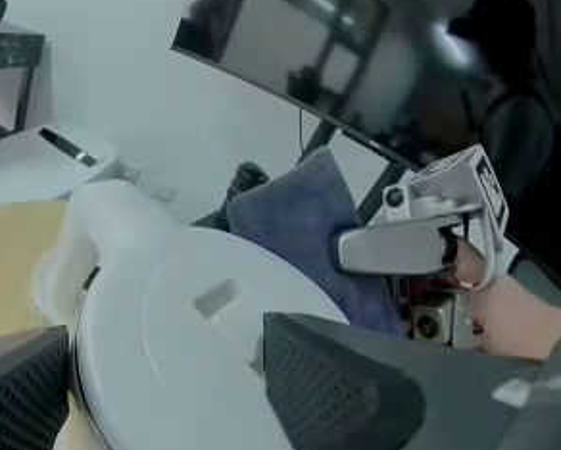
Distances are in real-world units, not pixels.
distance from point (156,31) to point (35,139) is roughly 62.1 centimetres
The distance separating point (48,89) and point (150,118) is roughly 50.9 centimetres.
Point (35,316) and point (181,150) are 93.1 centimetres apart.
